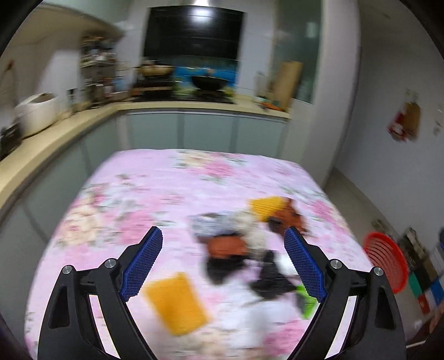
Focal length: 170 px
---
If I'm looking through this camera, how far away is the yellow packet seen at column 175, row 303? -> 16.8 cm.
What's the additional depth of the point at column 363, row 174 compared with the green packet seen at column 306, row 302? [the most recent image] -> Roughly 148.3 cm.
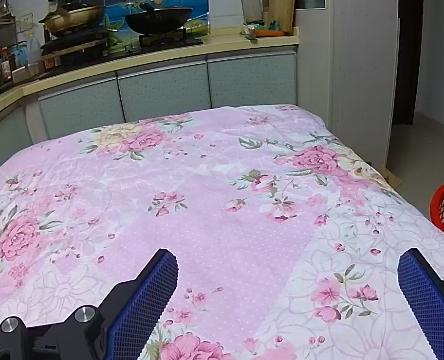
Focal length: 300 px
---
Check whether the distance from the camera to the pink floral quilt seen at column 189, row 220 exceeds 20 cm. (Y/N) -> Y
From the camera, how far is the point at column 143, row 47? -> Around 127.6 cm.
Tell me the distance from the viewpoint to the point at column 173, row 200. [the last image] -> It's about 35.3 cm away.
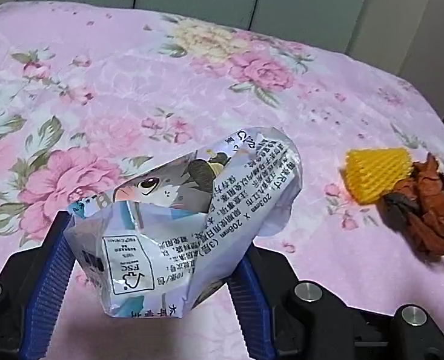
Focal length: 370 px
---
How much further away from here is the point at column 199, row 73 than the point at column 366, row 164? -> 7.2 cm farther.
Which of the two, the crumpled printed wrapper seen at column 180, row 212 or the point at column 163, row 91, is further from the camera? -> Looks like the point at column 163, row 91.
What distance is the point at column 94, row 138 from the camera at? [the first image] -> Looks like 67.4 cm.
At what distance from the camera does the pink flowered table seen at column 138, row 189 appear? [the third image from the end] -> Its depth is about 36.2 cm.
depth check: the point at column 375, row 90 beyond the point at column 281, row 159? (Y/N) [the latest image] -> Y
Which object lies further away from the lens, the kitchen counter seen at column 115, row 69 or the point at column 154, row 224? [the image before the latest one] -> It would be the kitchen counter seen at column 115, row 69.
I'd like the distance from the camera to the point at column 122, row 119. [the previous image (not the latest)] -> The camera is 116.0 cm from the point at column 122, row 119.
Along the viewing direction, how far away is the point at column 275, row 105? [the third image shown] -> About 37.6 cm from the camera.
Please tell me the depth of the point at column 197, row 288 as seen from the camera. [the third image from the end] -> Depth: 20.7 cm.
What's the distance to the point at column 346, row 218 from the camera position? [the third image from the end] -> Around 138.2 cm.
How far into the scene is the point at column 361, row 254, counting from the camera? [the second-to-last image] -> 23.0 cm, roughly.
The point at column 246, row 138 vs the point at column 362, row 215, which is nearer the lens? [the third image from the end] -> The point at column 246, row 138 sits closer.
